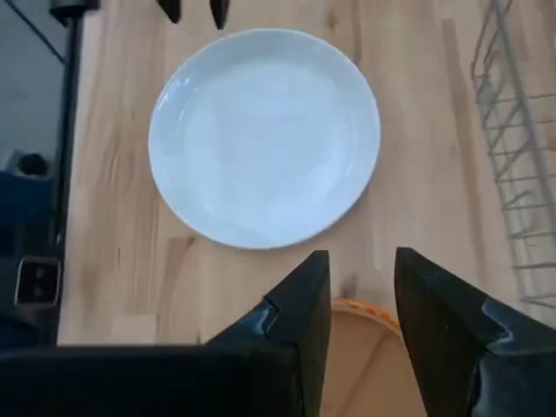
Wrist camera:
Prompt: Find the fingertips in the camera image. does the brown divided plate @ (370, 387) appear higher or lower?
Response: Lower.

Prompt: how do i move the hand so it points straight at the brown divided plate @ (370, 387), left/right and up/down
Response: 2.9 centimeters to the right, 20.9 centimeters down.

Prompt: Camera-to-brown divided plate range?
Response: 33.0 centimeters.

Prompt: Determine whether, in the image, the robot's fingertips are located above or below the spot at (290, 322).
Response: Above.

